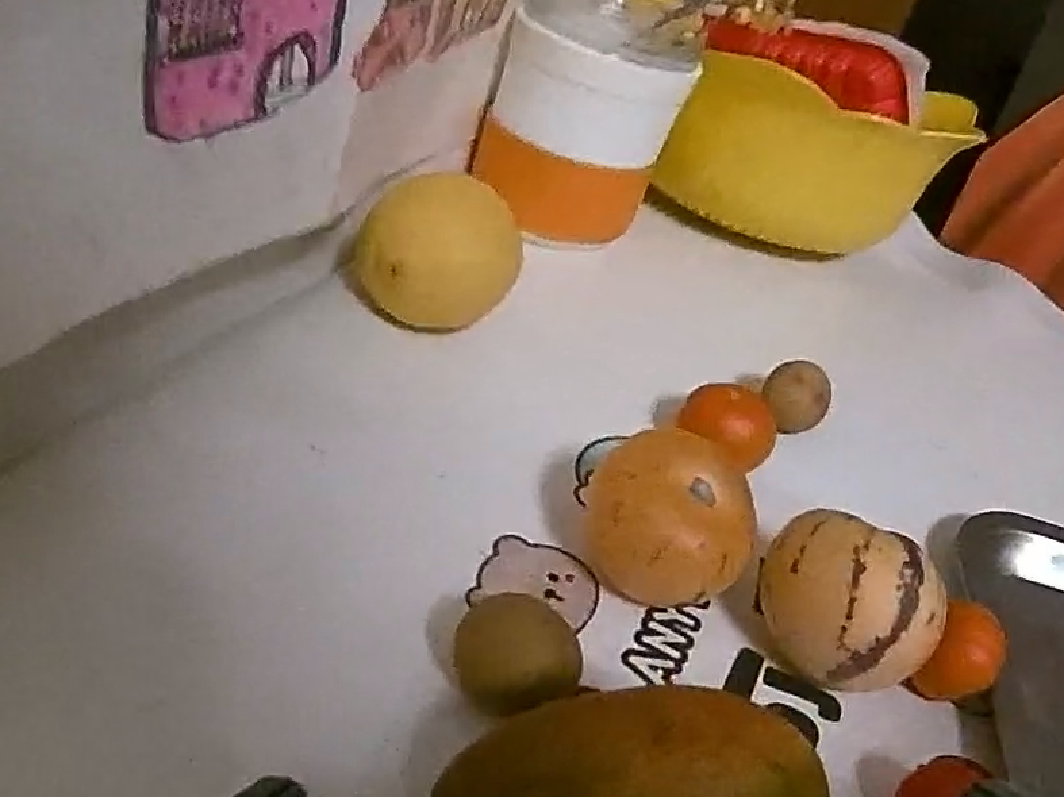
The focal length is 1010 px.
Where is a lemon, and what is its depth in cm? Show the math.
Position in the image: (438, 250)
Edges: (394, 325), (482, 179)
Size in pixels = √((482 − 394)² + (325 − 179)²) = 170 px
Physical size ≈ 5.9 cm
Depth = focal length × physical size / size in pixels = 1010 × 5.9 / 170 = 35.1 cm
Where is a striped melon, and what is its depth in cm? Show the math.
Position in the image: (845, 597)
Edges: (757, 570), (938, 641)
Size in pixels = √((938 − 757)² + (641 − 570)²) = 194 px
Physical size ≈ 5.2 cm
Depth = focal length × physical size / size in pixels = 1010 × 5.2 / 194 = 27.1 cm
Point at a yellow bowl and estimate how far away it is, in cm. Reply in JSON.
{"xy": [796, 162], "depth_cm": 45.4}
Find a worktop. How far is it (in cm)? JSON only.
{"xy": [149, 582], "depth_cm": 22.1}
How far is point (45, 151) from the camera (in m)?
0.19
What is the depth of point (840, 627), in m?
0.25
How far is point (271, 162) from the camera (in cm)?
26.6
